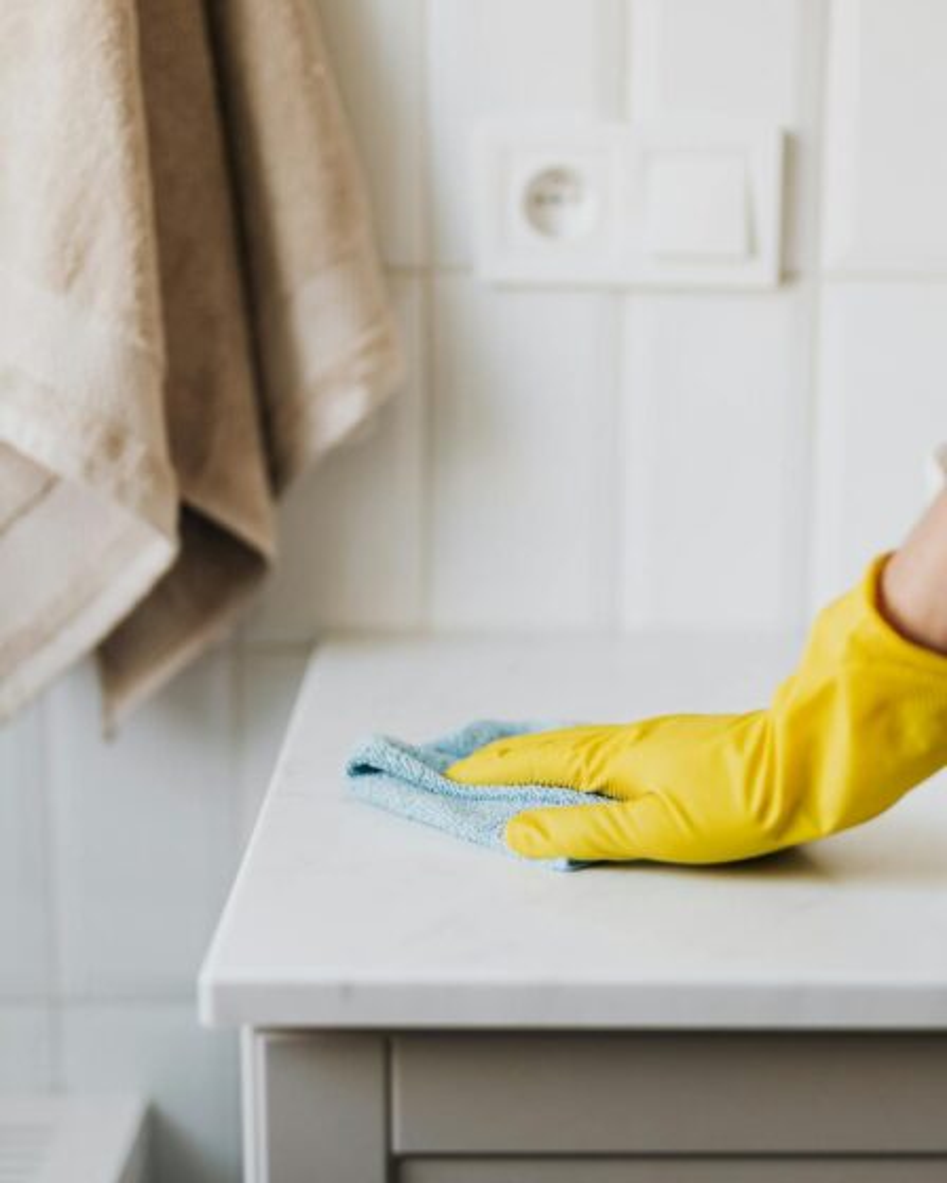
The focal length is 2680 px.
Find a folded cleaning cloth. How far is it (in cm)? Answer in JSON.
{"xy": [447, 797], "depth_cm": 108.8}
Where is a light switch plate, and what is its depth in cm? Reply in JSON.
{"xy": [628, 203], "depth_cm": 137.3}
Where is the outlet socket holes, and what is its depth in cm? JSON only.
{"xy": [561, 203], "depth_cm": 137.6}
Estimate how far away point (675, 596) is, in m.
1.423
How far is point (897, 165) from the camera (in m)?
1.382
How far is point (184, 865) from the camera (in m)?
1.451
